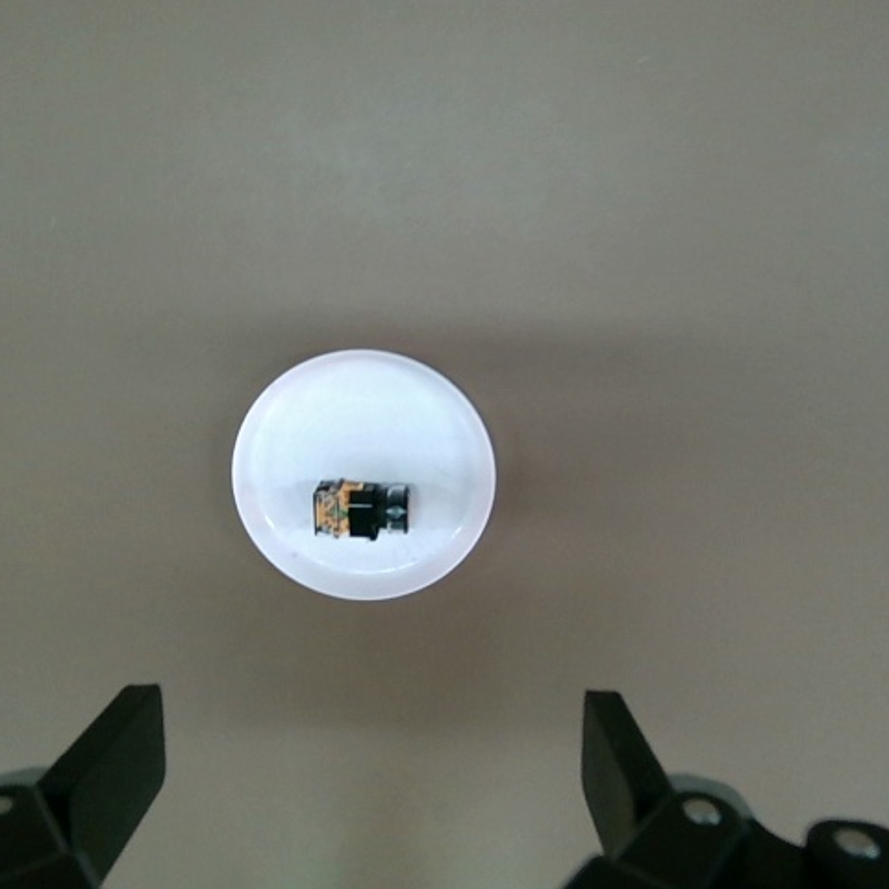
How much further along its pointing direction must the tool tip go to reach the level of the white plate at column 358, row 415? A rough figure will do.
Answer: About 35 cm.
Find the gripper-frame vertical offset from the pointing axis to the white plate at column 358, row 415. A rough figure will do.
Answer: Up 4 cm.
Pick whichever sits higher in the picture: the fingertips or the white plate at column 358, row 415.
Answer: The white plate at column 358, row 415.
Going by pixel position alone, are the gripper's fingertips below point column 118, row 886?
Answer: No.
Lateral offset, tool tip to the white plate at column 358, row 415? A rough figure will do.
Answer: Left 3 cm.
